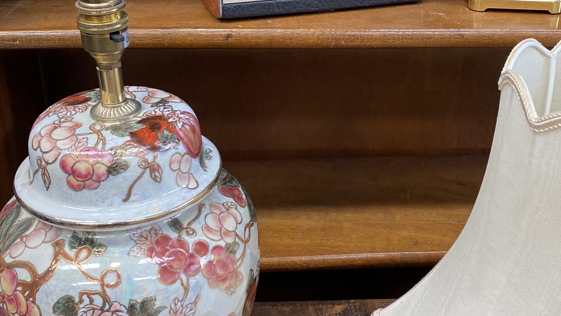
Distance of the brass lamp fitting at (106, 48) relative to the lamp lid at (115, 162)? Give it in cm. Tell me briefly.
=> Approximately 8 cm.
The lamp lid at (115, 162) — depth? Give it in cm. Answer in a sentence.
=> I'd estimate 67 cm.
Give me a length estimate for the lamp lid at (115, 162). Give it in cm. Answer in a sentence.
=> It's about 15 cm long.
